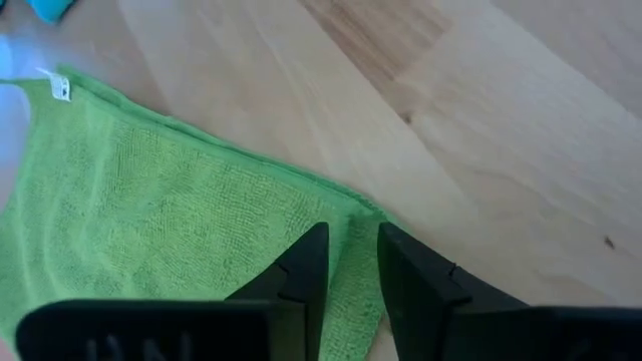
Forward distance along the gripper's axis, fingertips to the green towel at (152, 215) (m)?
roughly 0.06 m
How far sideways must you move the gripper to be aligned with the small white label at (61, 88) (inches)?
8 in to the left
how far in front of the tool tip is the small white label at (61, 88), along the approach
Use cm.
roughly 15 cm
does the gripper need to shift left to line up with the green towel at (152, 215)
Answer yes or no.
yes
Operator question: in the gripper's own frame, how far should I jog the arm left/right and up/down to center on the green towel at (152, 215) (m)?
0.10 m to the left; 0.02 m down
